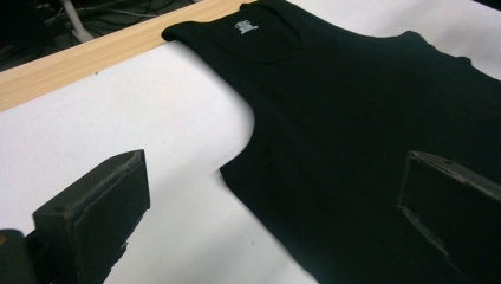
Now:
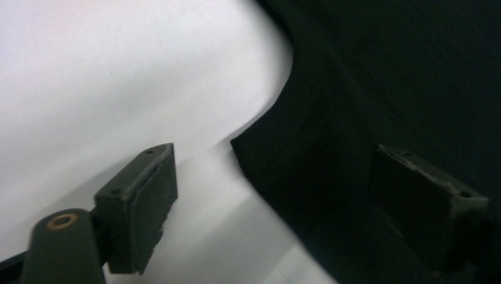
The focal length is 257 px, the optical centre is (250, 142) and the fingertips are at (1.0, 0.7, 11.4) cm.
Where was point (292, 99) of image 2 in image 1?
[254, 145]
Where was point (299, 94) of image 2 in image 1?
[258, 142]
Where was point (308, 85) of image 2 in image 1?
[264, 137]
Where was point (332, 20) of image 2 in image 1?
[282, 97]
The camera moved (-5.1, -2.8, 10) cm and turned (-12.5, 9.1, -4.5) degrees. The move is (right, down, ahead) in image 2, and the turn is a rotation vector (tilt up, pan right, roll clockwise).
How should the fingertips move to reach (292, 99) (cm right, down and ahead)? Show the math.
In image 1: (254, 145)
Lens distortion: small
With the camera's turn undone = (254, 145) rotated by (12.5, -9.1, 4.5) degrees = (214, 87)
Parallax in x = 214 - 292 = -78 px
Pixels from centre = 214 - 250 = -36 px
Depth = (focal length * move right - pixels from centre * move ahead) / parallax = (257 * (-5.1) - (-36) * 10) / (-78) = (-1310.7 - (-360)) / (-78) = -950.7 / (-78) = 12.2 cm
Right of the camera = (x - centre x) * depth / focal length = (292 - 250) * 12.2 / 257 = 2.0 cm
Down from the camera = (y - centre y) * depth / focal length = (99 - 142) * 12.2 / 257 = -2.0 cm
From the fingertips = (right, down, depth) - fingertips = (2.0, -2.0, 12.2) - (1.0, 0.7, 11.4) = (1.0, -2.7, 0.8) cm
If I closed now, would that point be between the fingertips? no
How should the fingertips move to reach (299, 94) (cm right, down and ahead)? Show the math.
In image 1: (258, 142)
Lens distortion: small
With the camera's turn undone = (258, 142) rotated by (12.5, -9.1, 4.5) degrees = (219, 84)
Parallax in x = 219 - 299 = -80 px
Pixels from centre = 219 - 250 = -31 px
Depth = (focal length * move right - pixels from centre * move ahead) / parallax = (257 * (-5.1) - (-31) * 10) / (-80) = (-1310.7 - (-310)) / (-80) = -1000.7 / (-80) = 12.5 cm
Right of the camera = (x - centre x) * depth / focal length = (299 - 250) * 12.5 / 257 = 2.4 cm
Down from the camera = (y - centre y) * depth / focal length = (94 - 142) * 12.5 / 257 = -2.3 cm
From the fingertips = (right, down, depth) - fingertips = (2.4, -2.3, 12.5) - (1.0, 0.7, 11.4) = (1.4, -3.0, 1.1) cm
If I closed now, would that point be between the fingertips? no
